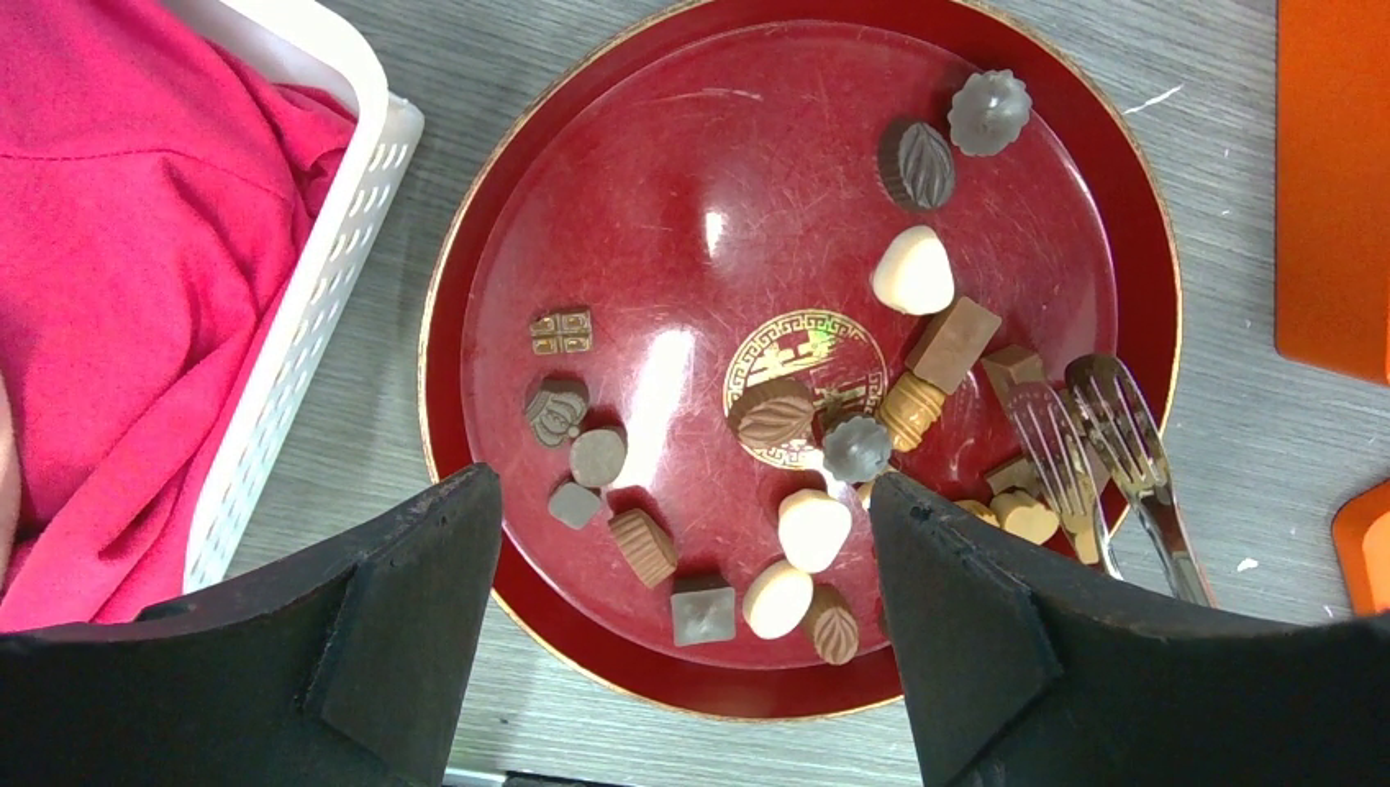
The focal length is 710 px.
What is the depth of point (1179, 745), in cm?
5.6
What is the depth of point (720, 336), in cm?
28.8
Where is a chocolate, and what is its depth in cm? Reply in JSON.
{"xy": [645, 541], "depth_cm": 29.2}
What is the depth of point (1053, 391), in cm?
28.9
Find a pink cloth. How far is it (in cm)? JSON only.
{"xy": [171, 156], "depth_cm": 18.8}
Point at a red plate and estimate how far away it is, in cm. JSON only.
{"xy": [677, 205], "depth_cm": 27.0}
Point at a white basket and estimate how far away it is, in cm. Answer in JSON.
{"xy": [315, 41], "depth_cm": 16.9}
